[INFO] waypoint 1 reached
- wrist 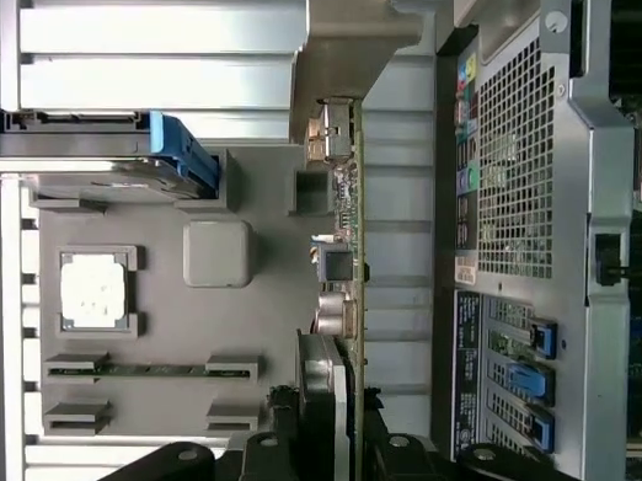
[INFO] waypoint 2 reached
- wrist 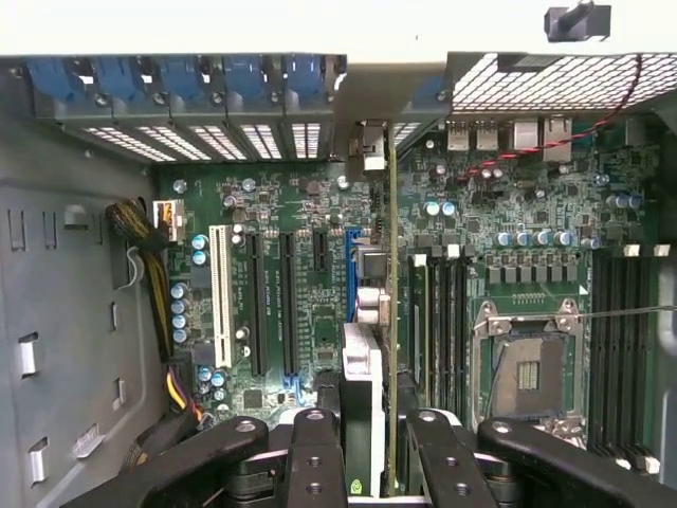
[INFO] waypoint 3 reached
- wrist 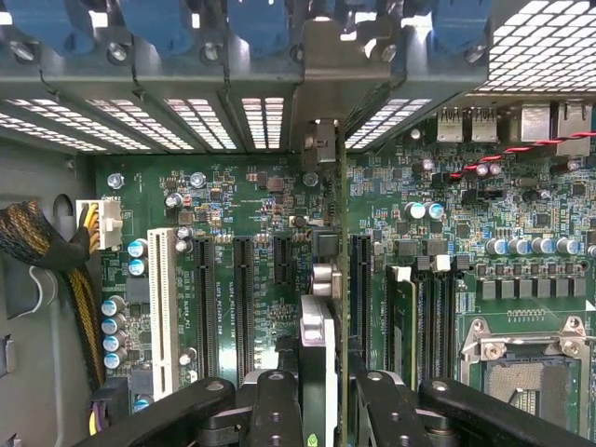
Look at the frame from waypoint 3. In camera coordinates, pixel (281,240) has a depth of 190 millimetres.
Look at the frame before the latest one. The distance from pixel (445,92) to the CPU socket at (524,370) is 203 millimetres.
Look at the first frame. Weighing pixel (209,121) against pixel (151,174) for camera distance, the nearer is pixel (151,174).
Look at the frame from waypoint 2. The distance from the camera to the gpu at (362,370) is 124 millimetres.
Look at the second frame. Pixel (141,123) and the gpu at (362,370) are 121 millimetres apart.
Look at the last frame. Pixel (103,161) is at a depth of 186 millimetres.
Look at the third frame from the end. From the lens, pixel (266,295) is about 343 millimetres away.
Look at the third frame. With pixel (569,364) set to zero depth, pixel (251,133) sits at -61 millimetres.
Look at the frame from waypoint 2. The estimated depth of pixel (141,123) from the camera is 155 millimetres.
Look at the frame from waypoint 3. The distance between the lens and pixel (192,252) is 190 millimetres.
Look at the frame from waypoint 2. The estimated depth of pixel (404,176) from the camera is 263 millimetres.
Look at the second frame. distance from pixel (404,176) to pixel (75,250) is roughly 183 millimetres
